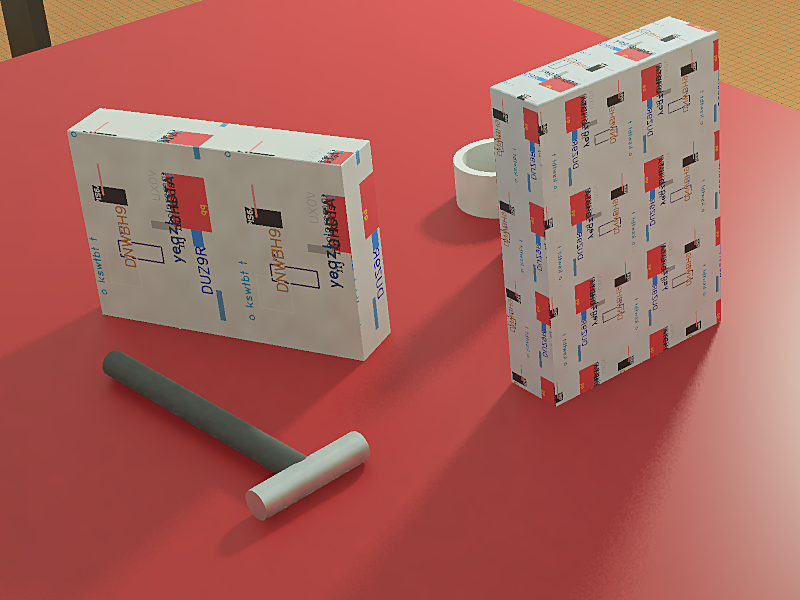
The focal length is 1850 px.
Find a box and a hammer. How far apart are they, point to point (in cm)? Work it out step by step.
Box: pixel (609, 205), depth ≈ 153.0 cm
Hammer: pixel (245, 439), depth ≈ 153.6 cm
Offset across the image ≈ 35.9 cm
Depth offset = 153.6 − 153.0 = 0.6 cm
Total distance = √(offset across the image² + depth offset²) = √(35.9² + 0.6²) = 35.9 cm
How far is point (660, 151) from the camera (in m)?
1.546
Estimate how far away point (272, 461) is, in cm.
151.0
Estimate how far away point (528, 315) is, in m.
1.558
